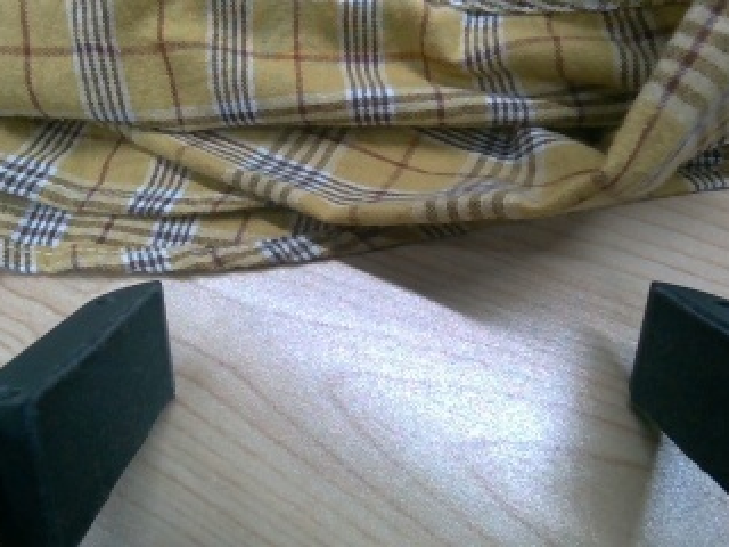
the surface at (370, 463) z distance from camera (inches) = 3.6
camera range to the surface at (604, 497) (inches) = 3.6
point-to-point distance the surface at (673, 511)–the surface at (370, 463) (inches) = 2.2
